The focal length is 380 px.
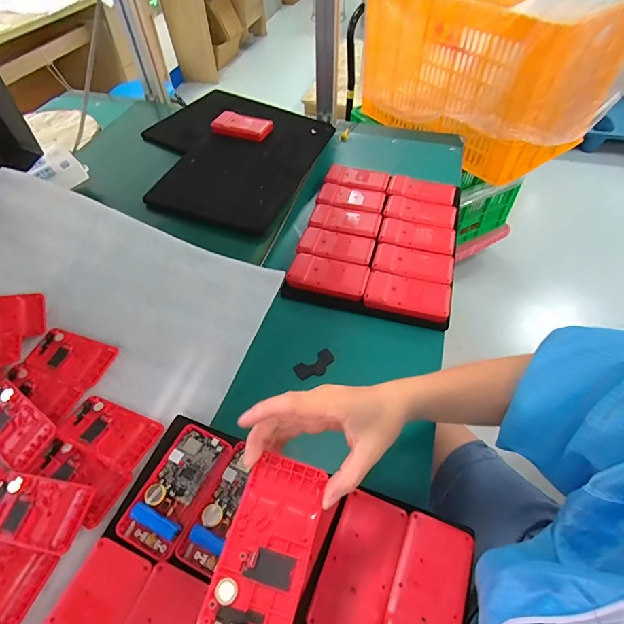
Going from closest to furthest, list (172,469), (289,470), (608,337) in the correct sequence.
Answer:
(289,470) → (608,337) → (172,469)

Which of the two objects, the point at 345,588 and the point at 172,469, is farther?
the point at 172,469

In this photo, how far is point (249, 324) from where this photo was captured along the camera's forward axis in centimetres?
51.9

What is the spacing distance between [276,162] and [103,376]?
46.9cm

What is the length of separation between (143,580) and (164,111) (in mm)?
1002

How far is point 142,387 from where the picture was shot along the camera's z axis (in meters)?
0.486

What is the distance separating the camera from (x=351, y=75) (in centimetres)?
136.7

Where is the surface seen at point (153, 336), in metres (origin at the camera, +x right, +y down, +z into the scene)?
(-0.217, 0.033, 0.524)

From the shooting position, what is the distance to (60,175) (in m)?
0.676

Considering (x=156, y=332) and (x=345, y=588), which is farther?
(x=156, y=332)

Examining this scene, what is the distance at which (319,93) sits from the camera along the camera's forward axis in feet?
2.734

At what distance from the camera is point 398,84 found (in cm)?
120.9

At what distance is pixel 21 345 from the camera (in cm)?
52.0

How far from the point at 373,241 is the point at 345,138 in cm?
37.2

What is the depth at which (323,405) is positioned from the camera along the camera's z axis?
31.1 cm

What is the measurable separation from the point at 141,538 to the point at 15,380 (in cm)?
28.2

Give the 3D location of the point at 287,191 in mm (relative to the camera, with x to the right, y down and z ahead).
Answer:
(-43, -214, 676)

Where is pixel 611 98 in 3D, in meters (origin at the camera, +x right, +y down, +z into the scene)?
(0.948, -0.677, 1.208)

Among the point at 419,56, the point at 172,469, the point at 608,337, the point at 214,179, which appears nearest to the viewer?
the point at 608,337

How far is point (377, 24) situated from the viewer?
44.23 inches

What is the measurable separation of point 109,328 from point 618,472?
561 millimetres

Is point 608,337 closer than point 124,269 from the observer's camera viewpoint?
Yes

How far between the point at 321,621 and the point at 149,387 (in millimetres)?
317
